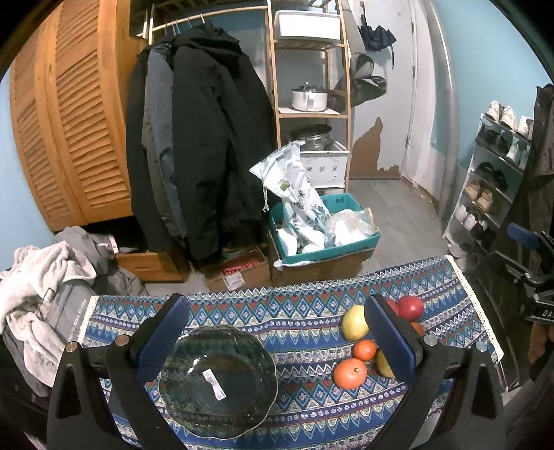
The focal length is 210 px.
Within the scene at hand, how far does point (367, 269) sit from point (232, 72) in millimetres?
1080

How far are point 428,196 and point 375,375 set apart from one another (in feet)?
5.672

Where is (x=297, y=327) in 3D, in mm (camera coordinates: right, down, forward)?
(47, 202, 426)

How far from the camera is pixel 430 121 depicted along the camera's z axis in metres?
1.230

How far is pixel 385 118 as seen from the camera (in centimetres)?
140.6

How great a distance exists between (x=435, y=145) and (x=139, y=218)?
2.027 metres

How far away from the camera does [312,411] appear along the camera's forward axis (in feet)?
0.908

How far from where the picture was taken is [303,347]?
39.0 cm

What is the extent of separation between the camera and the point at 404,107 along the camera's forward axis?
1325mm

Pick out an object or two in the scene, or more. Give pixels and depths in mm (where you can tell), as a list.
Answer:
- shoe rack [491,180]
- red apple [411,307]: 385 mm
- dark glass bowl [217,383]
- wooden shelf [314,116]: 722 mm
- yellow pear [353,323]: 390 mm
- patterned tablecloth [301,305]: 468 mm

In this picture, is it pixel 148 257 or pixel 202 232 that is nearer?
pixel 202 232

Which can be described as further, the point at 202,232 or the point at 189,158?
the point at 202,232

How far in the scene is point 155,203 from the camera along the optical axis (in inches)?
23.39

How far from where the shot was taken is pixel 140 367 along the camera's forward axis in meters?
0.056

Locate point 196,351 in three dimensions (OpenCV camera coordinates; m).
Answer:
(-0.173, 0.258, 0.390)

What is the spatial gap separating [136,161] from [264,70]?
2.405 feet

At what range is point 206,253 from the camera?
677 mm

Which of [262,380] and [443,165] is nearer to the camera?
[262,380]
